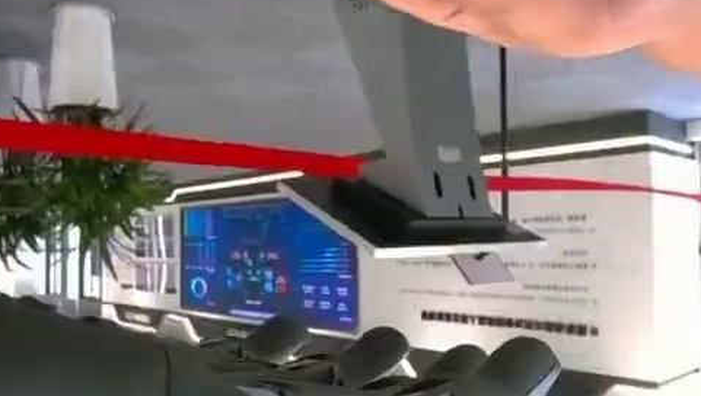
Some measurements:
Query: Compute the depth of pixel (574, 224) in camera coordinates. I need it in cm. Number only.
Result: 598.5
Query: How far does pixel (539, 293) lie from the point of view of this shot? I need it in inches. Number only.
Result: 243.4
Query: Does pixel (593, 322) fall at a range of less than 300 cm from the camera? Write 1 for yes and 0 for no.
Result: 0
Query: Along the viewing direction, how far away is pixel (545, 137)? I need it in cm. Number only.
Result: 613.5
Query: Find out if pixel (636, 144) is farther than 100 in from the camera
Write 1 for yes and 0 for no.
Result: 1
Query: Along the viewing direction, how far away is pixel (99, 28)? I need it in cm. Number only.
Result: 296.9
